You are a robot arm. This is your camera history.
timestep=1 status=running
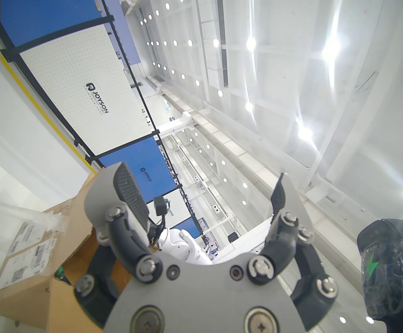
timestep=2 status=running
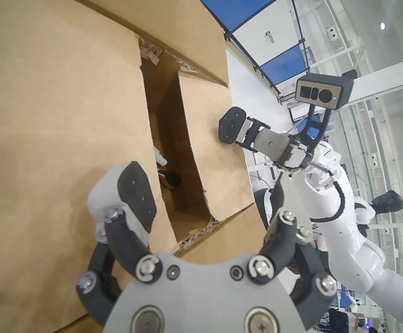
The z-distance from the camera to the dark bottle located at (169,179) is 1.1 ft.
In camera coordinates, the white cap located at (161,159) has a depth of 1.0 ft.
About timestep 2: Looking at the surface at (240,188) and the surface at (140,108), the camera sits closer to the surface at (140,108).
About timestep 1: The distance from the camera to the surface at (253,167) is 28.9 ft.
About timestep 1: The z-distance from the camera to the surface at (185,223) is 15.8 ft.
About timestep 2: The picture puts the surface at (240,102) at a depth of 8.6 ft.
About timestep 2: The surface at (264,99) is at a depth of 12.6 ft.
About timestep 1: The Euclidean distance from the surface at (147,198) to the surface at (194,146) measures 34.3 ft.
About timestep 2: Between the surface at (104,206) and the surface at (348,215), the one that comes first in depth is the surface at (104,206).
